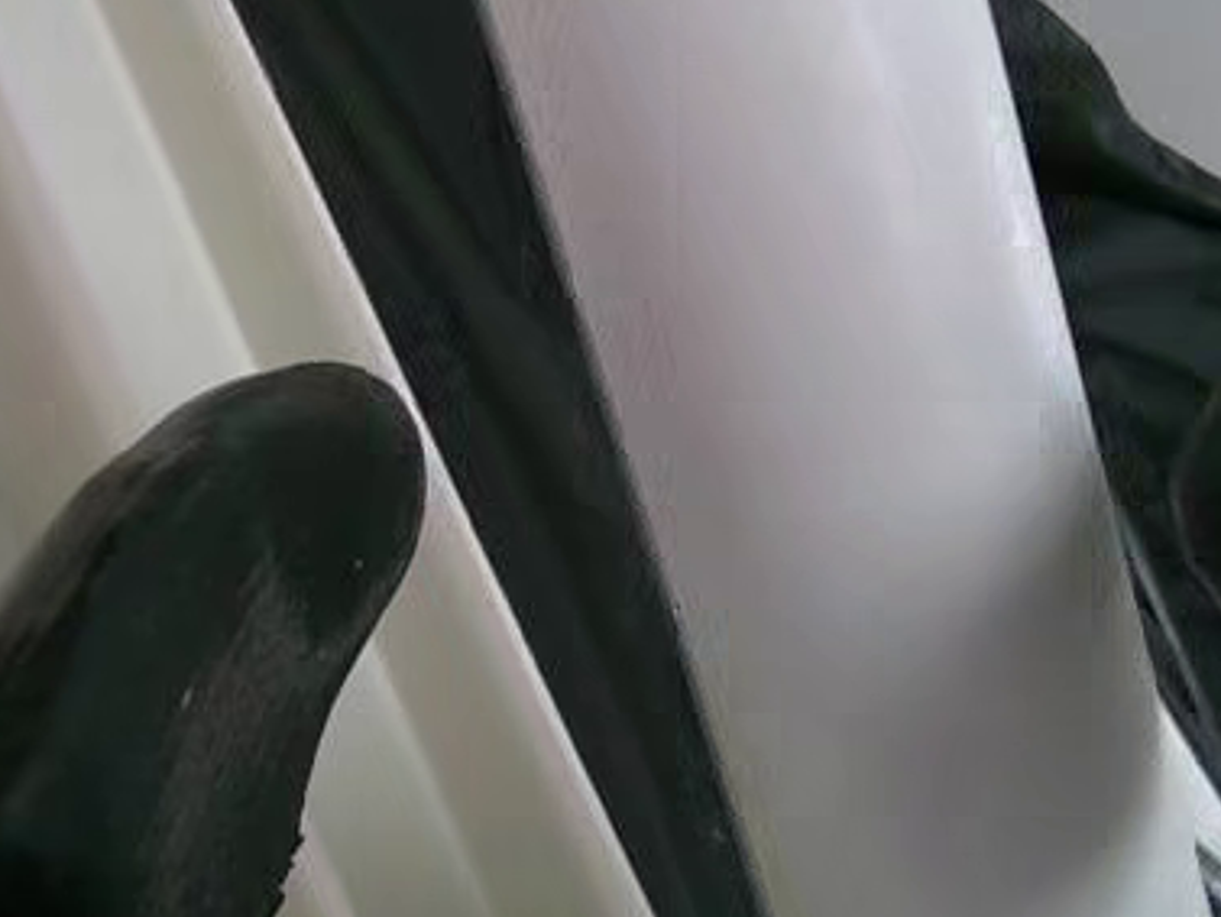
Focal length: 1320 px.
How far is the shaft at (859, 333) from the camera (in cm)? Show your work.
True span ≈ 3.1 cm
Edge pixels: (613, 410), (1049, 275)
Span in the image = √((1049 − 613)² + (410 − 275)²) = 456 px
Distance from the camera = focal length × true span / span in the image = 1320 × 3.1 / 456 = 9.0 cm
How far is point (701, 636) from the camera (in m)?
0.091
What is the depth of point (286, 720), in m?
0.075
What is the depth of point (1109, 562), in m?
0.092
